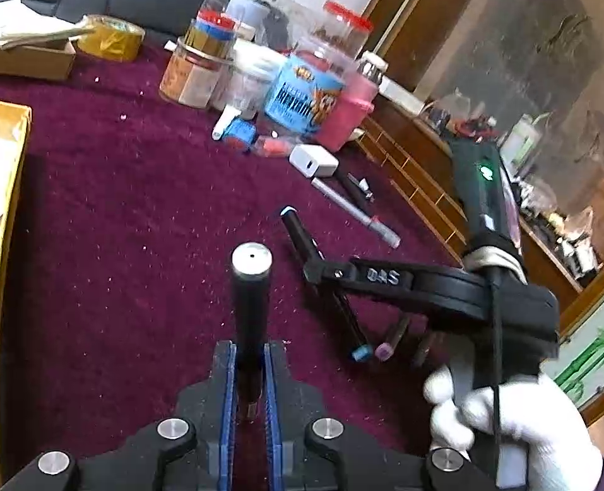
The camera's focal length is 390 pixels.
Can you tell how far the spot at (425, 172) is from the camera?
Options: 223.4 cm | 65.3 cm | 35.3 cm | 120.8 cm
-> 120.8 cm
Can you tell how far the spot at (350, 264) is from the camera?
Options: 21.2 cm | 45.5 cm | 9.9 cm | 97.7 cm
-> 21.2 cm
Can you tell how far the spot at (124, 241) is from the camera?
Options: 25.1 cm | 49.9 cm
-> 25.1 cm
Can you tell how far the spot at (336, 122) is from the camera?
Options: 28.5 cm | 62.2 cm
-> 62.2 cm
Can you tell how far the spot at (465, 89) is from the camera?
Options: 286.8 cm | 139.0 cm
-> 139.0 cm
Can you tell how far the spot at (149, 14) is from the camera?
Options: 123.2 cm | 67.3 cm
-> 123.2 cm
